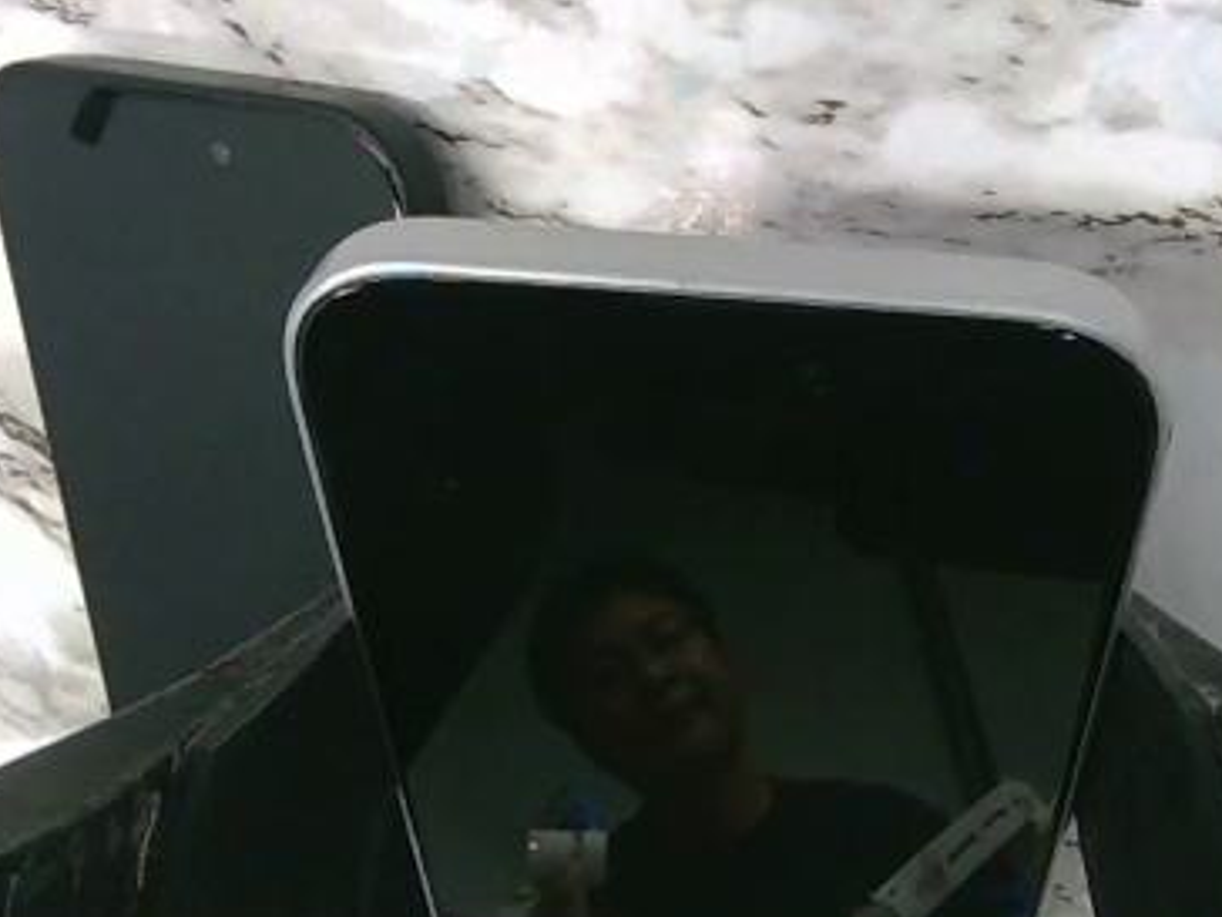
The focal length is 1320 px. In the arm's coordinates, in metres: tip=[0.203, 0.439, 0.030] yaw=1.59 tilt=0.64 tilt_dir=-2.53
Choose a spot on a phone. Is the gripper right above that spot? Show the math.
Phone: at (740, 542)
Spot straight below the gripper: (737, 604)
Error right in the picture: about 0.012 m
Error up in the picture: about 0.021 m
Picture right, in the arm's axes = (cos(yaw), sin(yaw)) = (cos(1.59), sin(1.59)) = (-0.019, 1.000)
Picture up, in the arm's axes = (-sin(yaw), cos(yaw)) = (-1.000, -0.019)
Move = error right * picture right + error up * picture up = 0.012 * (-0.019, 1.000) + 0.021 * (-1.000, -0.019) = (-0.021, 0.012) m
New position = tip + move = (0.203, 0.439) + (-0.021, 0.012) = (0.182, 0.451) m
Distance to move = sqrt((-0.021)^2 + 0.012^2) = 0.024 m
Lined up (within 0.02 m)? 0.024 >= 0.02, so no
